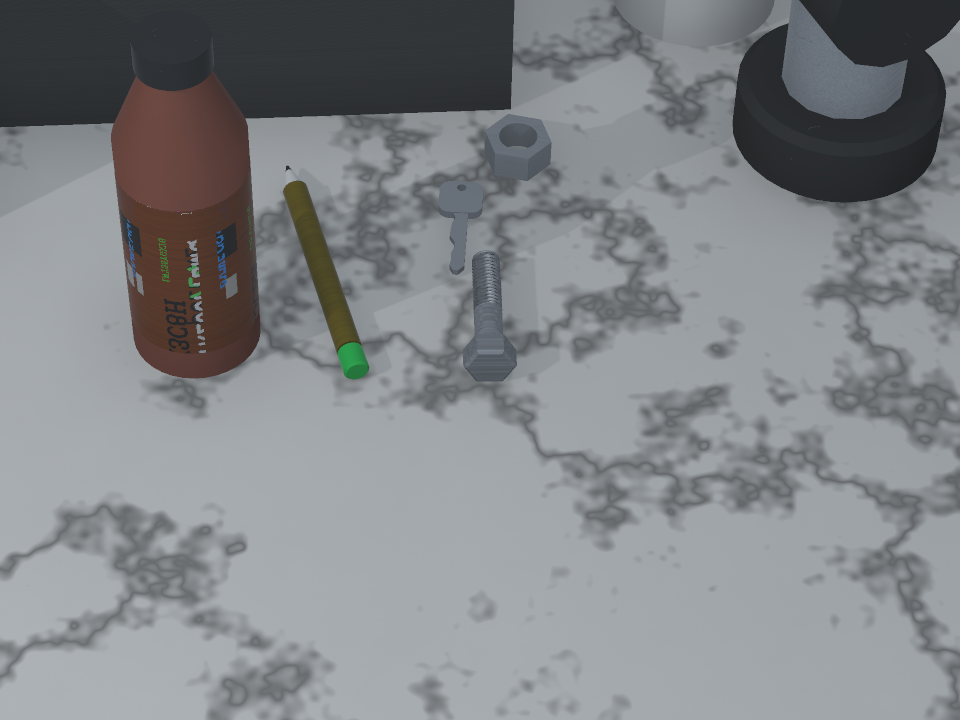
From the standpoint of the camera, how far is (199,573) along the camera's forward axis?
102.9 cm

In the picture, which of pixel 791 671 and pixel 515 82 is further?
pixel 515 82

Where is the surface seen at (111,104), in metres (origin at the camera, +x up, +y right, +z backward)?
(0.112, -0.161, -1.187)

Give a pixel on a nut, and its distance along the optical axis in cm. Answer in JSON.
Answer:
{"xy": [517, 136], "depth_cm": 118.6}

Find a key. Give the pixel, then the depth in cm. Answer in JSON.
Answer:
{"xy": [461, 209], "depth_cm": 115.8}

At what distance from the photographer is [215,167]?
1016 mm

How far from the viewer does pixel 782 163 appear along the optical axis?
1160 mm

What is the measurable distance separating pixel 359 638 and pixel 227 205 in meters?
0.17

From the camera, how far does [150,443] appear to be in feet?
3.52

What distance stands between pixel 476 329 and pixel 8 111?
24.2 cm

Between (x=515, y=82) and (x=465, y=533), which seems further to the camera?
(x=515, y=82)

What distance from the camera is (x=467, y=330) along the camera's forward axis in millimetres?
1116

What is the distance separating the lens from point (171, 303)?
3.490 ft

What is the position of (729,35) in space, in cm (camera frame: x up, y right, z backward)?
(14.8, 11.4, -123.6)

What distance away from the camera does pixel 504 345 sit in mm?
1086

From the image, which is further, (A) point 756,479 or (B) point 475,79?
(B) point 475,79

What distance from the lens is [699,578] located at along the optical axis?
1.03 meters

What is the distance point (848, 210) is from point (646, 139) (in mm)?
95
